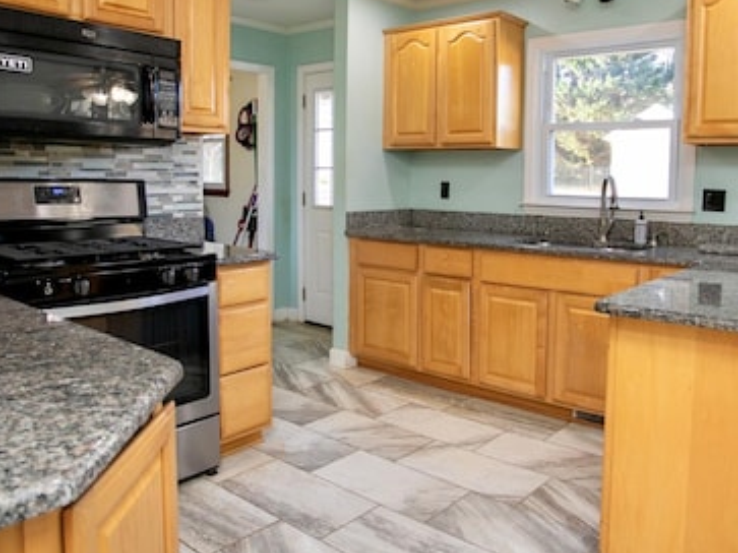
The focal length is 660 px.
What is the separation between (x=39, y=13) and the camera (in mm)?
2501

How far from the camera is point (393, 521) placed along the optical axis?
242 centimetres

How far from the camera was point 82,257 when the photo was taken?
2.41 m

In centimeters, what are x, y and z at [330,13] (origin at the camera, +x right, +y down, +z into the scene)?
(-27, -190, 474)

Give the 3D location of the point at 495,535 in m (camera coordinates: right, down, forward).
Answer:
(0.44, 0.89, 2.30)

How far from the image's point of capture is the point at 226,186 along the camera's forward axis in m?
6.17

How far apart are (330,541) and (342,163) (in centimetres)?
243

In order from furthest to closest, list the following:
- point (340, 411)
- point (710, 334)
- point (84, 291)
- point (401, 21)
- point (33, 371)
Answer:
point (401, 21), point (340, 411), point (84, 291), point (710, 334), point (33, 371)

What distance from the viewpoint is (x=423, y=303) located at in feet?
12.6

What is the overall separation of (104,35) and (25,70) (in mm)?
316

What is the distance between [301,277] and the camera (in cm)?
555

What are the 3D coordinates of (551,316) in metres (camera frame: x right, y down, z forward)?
(0.93, 0.20, 3.29)

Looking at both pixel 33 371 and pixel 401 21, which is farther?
pixel 401 21

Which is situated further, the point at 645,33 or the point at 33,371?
the point at 645,33

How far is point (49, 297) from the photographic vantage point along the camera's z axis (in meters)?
2.26

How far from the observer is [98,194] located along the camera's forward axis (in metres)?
2.96

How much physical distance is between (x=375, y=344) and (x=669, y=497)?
248 cm

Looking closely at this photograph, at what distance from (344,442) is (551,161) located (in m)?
2.00

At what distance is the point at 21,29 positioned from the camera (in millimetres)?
2397

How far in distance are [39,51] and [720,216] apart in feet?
10.1

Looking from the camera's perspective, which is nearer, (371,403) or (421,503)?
(421,503)

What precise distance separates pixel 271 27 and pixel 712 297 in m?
4.31

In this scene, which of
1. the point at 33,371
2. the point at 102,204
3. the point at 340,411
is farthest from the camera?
the point at 340,411
